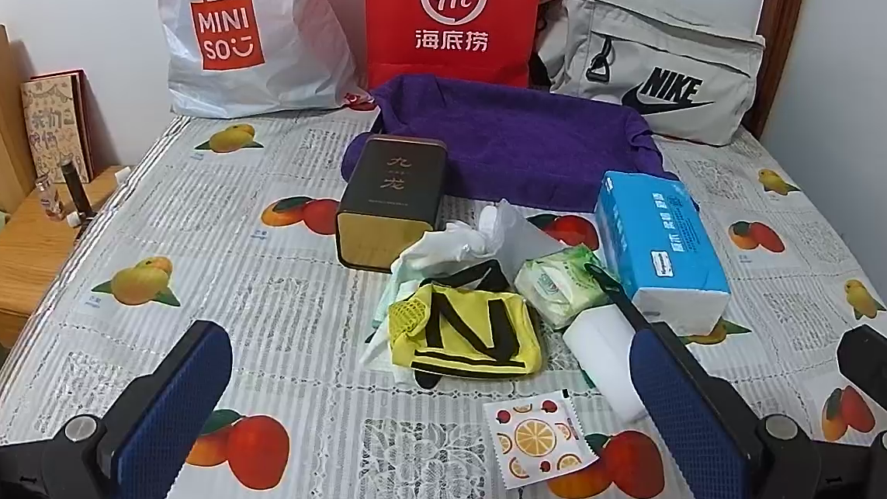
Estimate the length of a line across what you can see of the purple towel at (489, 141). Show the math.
Physical size ≈ 34.1 cm
Edge pixels: (375, 125), (663, 167)
Size in the image = √((663 - 375)² + (167 - 125)²) = 291 px
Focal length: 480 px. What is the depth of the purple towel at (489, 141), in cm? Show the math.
Depth = focal length × physical size / size in the image = 480 × 34.1 / 291 = 56.2 cm
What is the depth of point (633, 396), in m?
0.27
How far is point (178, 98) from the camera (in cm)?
59.1
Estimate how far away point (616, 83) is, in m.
0.61
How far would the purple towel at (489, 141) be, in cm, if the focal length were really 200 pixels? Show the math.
Depth = focal length × physical size / size in the image = 200 × 34.1 / 291 = 23.4 cm
